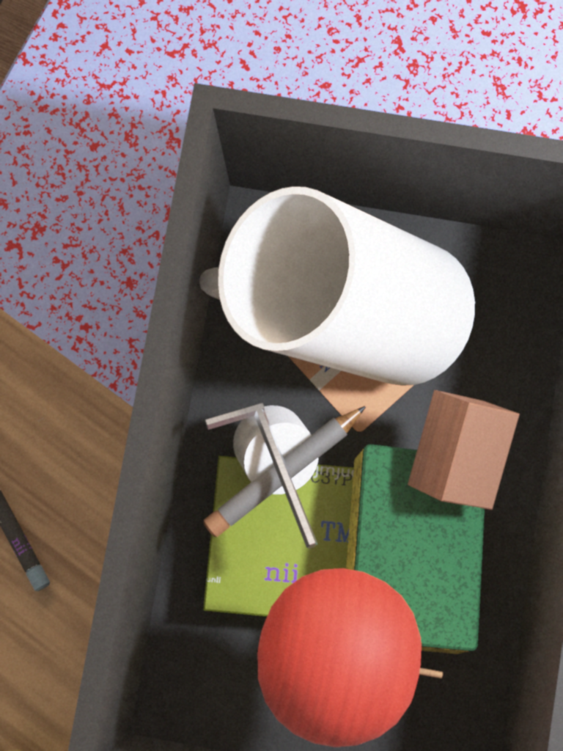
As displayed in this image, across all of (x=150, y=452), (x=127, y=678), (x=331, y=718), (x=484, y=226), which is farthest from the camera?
(x=484, y=226)

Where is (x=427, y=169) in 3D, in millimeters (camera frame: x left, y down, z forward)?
(-67, -94, 621)

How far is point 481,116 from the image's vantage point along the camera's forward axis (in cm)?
71.0

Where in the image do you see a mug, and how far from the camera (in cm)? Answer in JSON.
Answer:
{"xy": [305, 276], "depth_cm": 63.9}

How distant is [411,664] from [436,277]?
17.5 centimetres

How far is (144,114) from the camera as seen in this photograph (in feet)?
2.346

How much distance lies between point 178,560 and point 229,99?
23.1 cm

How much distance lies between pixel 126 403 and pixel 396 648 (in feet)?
0.735

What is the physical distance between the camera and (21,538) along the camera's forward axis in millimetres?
676

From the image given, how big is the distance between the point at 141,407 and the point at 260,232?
0.313ft

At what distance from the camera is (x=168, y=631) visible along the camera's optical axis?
67.2 centimetres

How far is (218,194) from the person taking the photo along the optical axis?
0.663m

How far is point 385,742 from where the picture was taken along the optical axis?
66.1 centimetres

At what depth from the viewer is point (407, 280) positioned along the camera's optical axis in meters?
0.587

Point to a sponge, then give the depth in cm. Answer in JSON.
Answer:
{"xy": [418, 548], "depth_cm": 61.3}

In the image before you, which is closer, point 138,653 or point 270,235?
point 270,235

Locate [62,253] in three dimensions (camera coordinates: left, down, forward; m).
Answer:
(0.113, -0.063, 0.705)

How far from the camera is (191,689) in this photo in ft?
2.189

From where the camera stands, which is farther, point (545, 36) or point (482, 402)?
point (545, 36)
